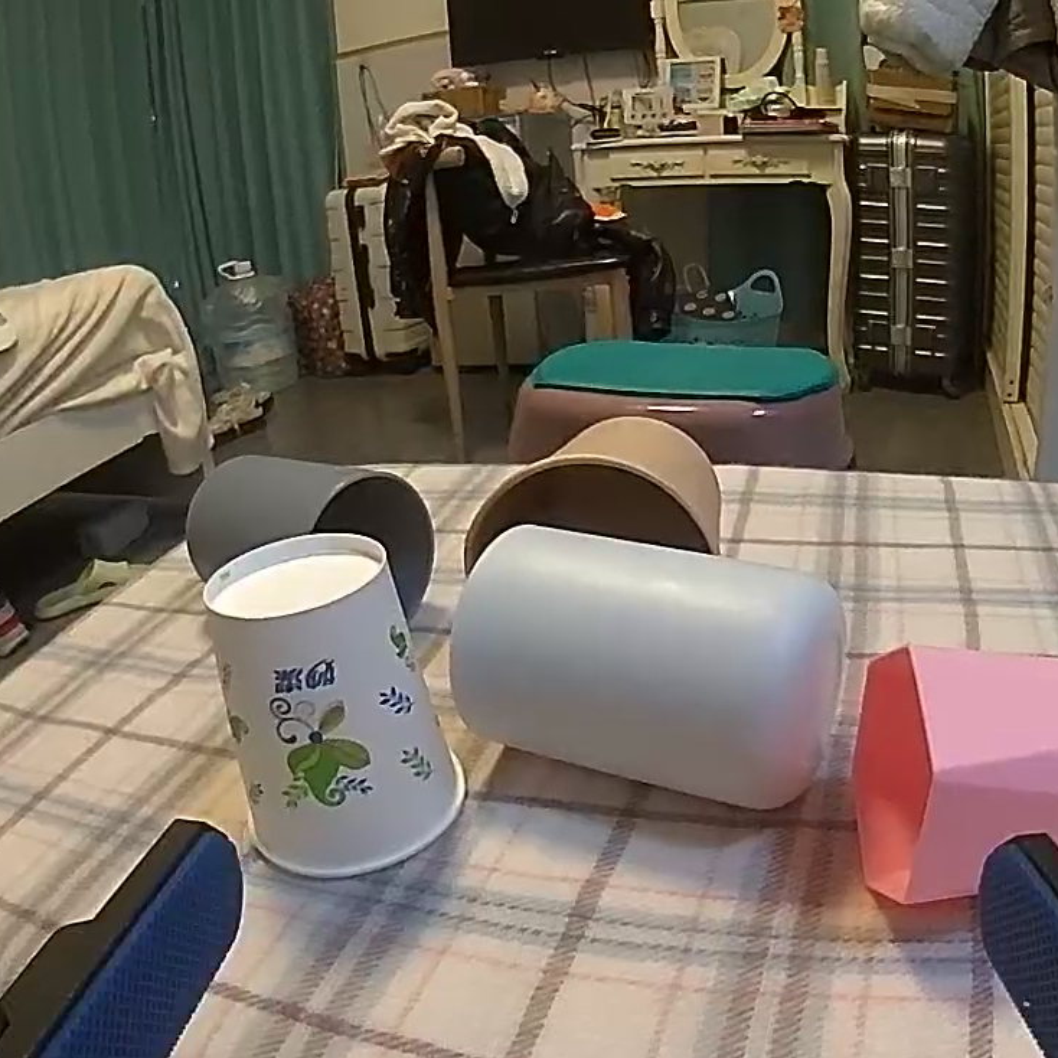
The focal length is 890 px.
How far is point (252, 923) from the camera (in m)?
0.224
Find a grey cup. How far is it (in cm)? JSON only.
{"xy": [250, 502], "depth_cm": 35.1}
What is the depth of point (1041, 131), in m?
1.500
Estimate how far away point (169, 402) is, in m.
1.643
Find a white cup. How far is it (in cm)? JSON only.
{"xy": [353, 781], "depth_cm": 23.3}
